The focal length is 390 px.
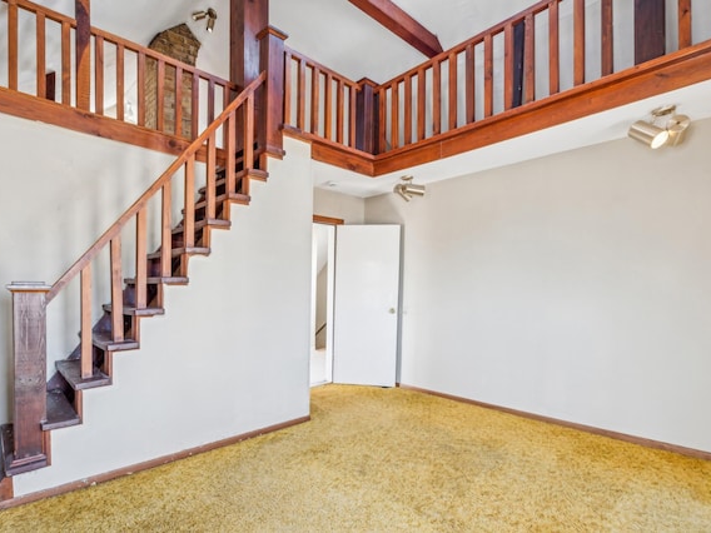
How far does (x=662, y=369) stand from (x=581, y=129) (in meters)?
1.87

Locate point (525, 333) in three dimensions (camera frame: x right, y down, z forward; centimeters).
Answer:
(154, 61, 361)

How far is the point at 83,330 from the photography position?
216 centimetres

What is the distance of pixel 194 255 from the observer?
2.63m

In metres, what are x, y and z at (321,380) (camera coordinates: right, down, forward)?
(-0.41, 1.35, 4.58)

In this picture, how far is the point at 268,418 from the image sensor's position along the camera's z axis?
302 centimetres

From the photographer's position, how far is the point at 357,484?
229 cm

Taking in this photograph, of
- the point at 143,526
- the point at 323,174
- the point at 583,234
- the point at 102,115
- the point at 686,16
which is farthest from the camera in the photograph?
the point at 323,174

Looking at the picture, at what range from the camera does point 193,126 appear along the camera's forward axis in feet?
10.2

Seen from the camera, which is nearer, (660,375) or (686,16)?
(686,16)

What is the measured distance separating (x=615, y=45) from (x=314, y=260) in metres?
4.76

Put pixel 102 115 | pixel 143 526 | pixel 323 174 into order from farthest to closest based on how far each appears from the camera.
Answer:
pixel 323 174
pixel 102 115
pixel 143 526

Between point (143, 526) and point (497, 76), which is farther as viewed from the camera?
point (497, 76)

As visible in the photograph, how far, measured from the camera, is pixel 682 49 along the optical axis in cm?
226

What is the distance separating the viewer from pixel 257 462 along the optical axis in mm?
2529

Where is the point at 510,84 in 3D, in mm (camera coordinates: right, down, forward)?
(1156, -1367, 2968)

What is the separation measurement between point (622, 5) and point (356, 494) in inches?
159

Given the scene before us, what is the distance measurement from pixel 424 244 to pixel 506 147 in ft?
4.66

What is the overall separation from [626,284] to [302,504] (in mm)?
2838

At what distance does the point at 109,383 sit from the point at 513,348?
324 centimetres

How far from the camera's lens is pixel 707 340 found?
2792 mm

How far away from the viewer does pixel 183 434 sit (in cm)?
257
